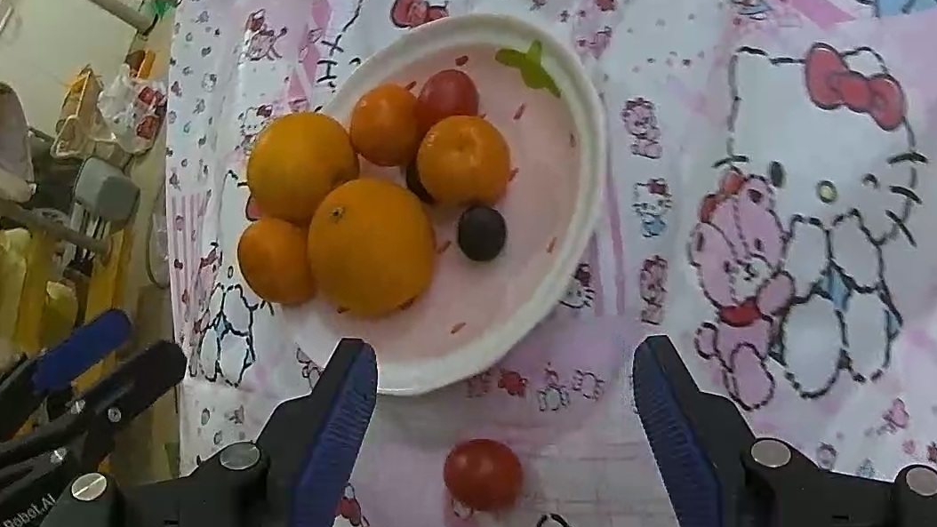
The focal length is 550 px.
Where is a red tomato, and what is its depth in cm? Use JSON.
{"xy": [449, 93], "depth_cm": 26.9}
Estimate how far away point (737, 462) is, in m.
0.074
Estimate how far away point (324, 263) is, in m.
0.241
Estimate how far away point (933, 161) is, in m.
0.158
